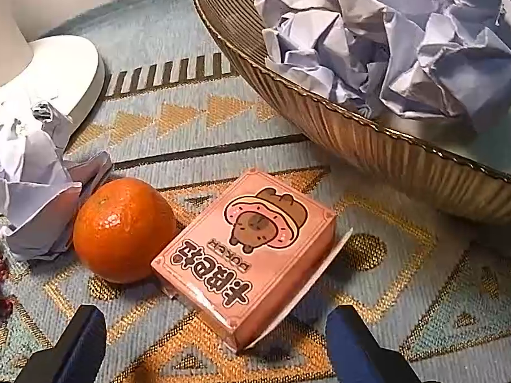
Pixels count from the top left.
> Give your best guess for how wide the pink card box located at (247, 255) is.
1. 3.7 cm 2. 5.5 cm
2.
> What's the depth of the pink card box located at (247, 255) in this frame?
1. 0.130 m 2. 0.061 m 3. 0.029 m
1.
